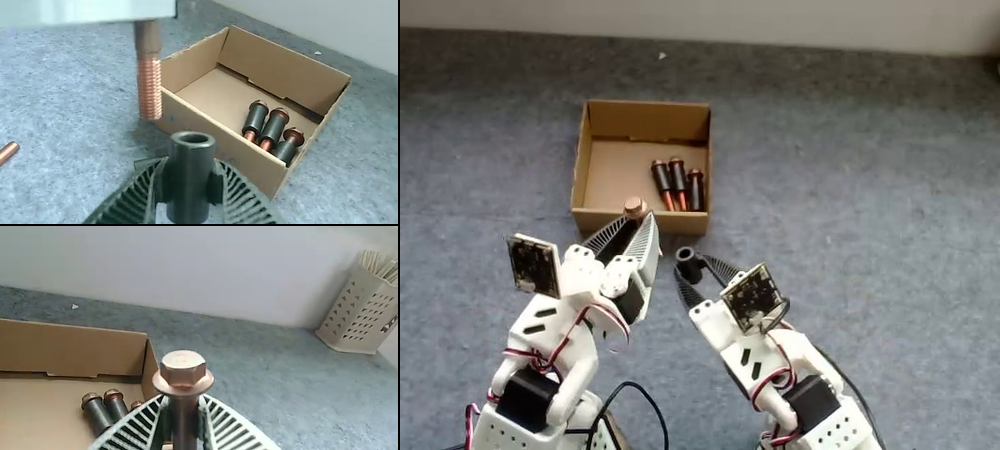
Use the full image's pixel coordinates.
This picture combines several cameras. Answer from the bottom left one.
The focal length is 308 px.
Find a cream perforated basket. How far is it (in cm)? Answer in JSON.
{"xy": [370, 303], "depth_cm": 59.0}
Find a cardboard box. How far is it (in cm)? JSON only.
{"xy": [18, 347], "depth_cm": 30.2}
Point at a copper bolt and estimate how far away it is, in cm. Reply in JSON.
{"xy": [180, 429], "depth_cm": 12.2}
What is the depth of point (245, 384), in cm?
43.7
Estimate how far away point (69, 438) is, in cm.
27.7
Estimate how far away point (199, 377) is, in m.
0.117
